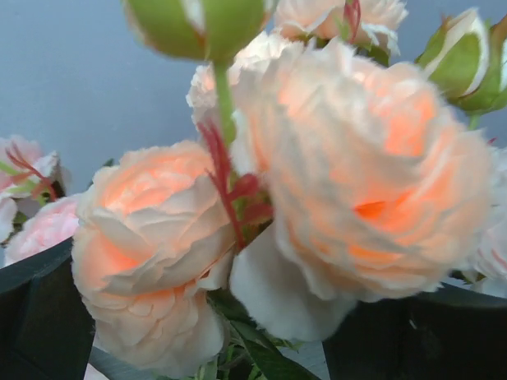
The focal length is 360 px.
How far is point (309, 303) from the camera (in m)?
0.072
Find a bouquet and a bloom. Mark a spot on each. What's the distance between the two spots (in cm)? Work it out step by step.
Bouquet: at (338, 196), depth ≈ 5.8 cm
Bloom: at (358, 149), depth ≈ 5.7 cm
Offset in the image plane ≈ 0.8 cm
Depth offset = 5.8 - 5.7 = 0.1 cm
Straight-line distance = √(offset in the image plane² + depth offset²) = √(0.8² + 0.1²) = 0.8 cm
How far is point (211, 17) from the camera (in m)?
0.066
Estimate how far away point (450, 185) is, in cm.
5.9
